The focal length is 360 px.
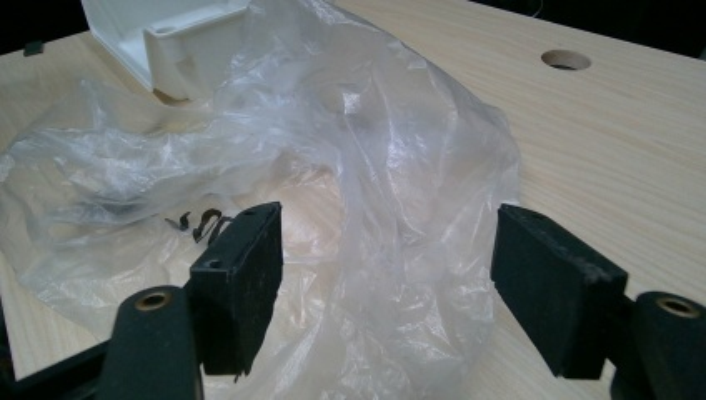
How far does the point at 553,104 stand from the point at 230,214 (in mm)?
299

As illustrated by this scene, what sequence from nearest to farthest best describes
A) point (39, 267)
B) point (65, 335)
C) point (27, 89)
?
point (65, 335) < point (39, 267) < point (27, 89)

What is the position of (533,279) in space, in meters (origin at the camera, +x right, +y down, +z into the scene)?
(0.041, 0.018, 0.081)

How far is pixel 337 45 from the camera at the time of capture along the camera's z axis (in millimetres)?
218

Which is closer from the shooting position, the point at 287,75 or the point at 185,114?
the point at 287,75

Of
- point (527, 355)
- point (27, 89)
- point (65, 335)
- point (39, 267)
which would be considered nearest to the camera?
point (527, 355)

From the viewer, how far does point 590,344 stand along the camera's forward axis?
69 millimetres

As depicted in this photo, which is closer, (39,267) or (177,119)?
(39,267)

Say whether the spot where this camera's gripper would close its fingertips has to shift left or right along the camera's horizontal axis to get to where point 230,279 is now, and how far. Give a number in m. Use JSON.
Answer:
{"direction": "left", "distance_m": 0.031}

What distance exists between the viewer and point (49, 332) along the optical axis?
20.5cm

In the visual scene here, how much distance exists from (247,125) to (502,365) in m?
0.212

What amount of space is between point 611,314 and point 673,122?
0.336m

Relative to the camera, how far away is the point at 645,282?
0.204 m

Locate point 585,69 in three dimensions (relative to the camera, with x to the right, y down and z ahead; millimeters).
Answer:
(243, -136, 374)

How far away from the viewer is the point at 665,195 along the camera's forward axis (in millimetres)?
248

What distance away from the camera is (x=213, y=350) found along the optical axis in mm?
70

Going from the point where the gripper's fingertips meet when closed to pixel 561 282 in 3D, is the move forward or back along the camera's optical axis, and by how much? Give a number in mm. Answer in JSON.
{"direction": "back", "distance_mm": 41}

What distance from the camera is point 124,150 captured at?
223 millimetres

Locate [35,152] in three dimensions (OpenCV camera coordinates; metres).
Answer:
(-0.186, -0.028, 0.211)

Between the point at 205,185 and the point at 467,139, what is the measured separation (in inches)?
6.60

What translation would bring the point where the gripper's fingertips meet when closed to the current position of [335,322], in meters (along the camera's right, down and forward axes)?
(-0.016, 0.045, 0.040)

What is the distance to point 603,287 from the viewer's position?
0.213 ft

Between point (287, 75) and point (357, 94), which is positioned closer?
point (357, 94)

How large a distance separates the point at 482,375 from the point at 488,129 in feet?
0.450

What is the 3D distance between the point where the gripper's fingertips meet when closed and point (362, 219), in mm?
108

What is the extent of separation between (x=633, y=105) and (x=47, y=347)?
47.1cm

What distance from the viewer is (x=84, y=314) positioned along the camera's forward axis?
0.689 ft
